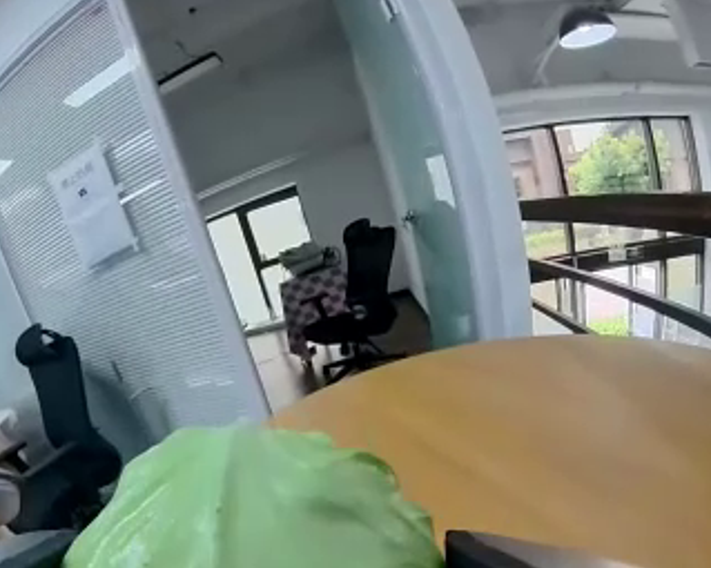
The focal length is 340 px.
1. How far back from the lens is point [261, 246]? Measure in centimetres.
463.8 centimetres
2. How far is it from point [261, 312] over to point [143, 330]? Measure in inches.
139.0 inches
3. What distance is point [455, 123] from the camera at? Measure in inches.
43.7 inches
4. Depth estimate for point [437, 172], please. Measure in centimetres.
130.8 centimetres
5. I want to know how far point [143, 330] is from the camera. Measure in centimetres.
124.2 centimetres
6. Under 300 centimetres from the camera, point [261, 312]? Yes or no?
no
